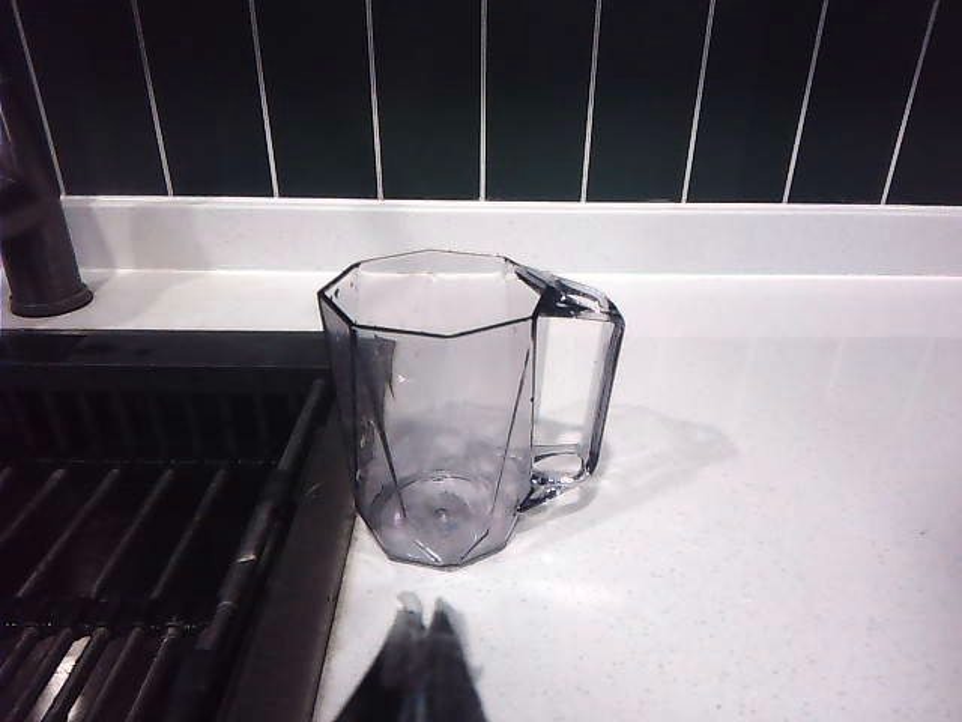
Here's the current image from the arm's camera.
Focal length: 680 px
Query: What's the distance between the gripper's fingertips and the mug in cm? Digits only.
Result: 12.8
